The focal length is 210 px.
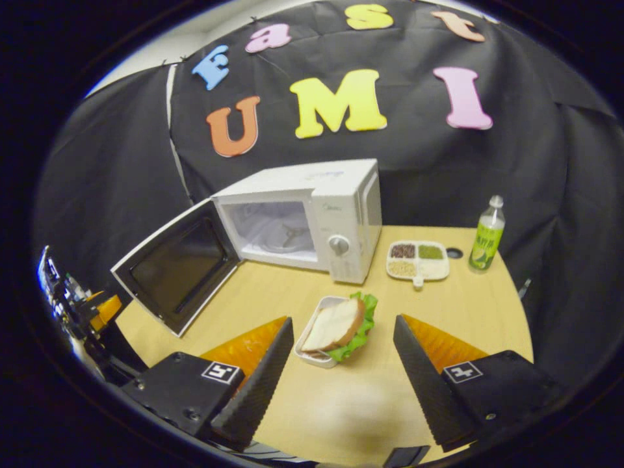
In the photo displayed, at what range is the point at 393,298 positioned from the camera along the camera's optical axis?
0.393 meters

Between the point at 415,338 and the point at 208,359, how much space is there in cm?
11.6

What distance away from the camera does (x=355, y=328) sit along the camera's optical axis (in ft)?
0.763

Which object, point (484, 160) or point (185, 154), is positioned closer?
point (484, 160)

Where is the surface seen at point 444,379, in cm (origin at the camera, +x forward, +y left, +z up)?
(5.3, -5.3, -7.1)

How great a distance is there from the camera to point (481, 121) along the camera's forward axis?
0.421 m

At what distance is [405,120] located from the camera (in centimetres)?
57.2

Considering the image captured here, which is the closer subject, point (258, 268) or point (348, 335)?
point (348, 335)

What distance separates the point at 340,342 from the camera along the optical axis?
22.7 cm

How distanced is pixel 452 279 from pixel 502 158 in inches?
21.48

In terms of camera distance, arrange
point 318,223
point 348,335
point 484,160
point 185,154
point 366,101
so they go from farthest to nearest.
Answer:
point 185,154 > point 366,101 > point 484,160 > point 318,223 > point 348,335

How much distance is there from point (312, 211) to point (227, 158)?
77.3 cm

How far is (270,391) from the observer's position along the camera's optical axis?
0.077 m

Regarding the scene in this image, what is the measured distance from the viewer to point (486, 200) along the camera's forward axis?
55.8 centimetres

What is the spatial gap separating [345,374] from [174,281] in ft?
1.463

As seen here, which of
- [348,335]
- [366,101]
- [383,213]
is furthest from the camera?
[383,213]

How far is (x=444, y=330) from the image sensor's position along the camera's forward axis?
0.917 ft

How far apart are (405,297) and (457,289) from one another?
0.404 feet

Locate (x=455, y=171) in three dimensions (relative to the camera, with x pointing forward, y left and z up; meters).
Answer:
(0.574, -0.497, 0.256)

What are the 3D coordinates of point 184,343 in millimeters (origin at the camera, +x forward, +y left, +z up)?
(359, 314, -285)

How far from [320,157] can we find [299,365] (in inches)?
30.57

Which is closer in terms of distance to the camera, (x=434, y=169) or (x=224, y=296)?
(x=224, y=296)

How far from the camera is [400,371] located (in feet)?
0.778
